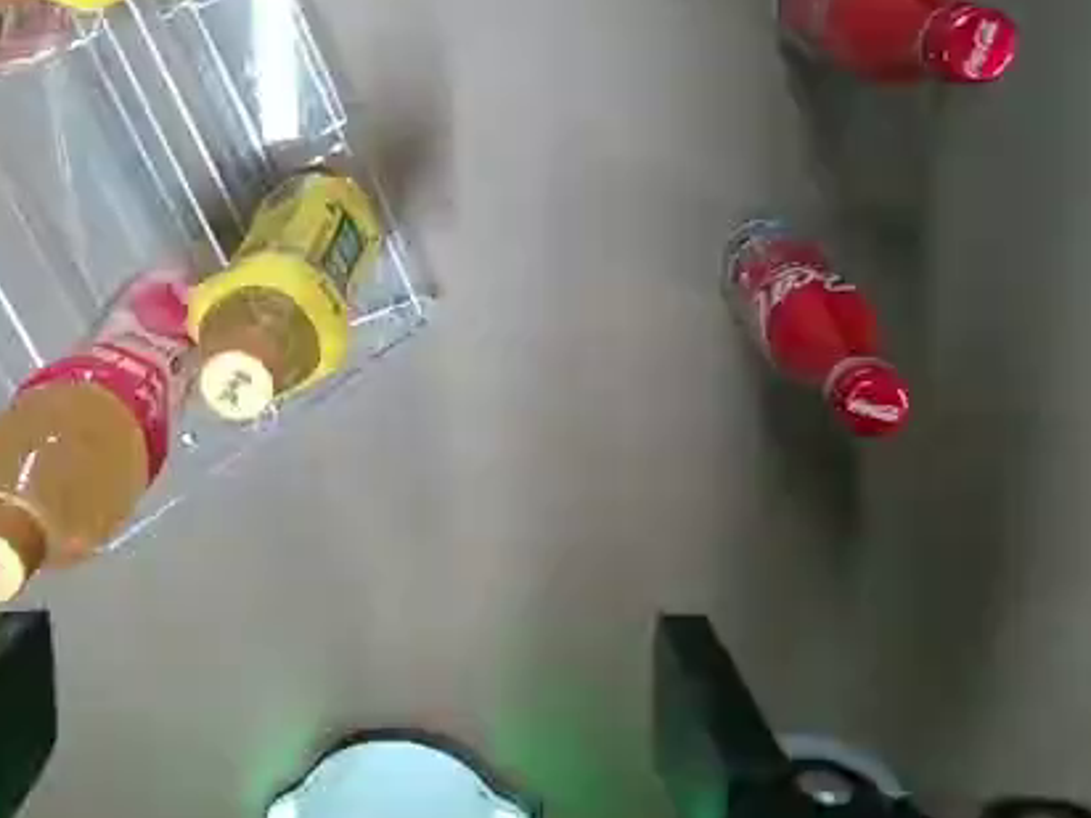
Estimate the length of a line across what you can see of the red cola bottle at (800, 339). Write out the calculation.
True span ≈ 5.1 cm
Opposite edges: (768, 362), (861, 297)
Span in pixels = √((861 − 768)² + (362 − 297)²) = 113 px
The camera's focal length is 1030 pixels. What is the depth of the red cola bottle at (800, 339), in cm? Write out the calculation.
Distance = focal length × true span ÷ span in pixels = 1030 × 5.1 ÷ 113 = 46.5 cm
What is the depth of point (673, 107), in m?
0.555
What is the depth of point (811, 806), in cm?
9.2
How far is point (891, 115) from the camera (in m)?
0.546
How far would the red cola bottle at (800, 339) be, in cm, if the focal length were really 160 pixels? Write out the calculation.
Distance = focal length × true span ÷ span in pixels = 160 × 5.1 ÷ 113 = 7.2 cm
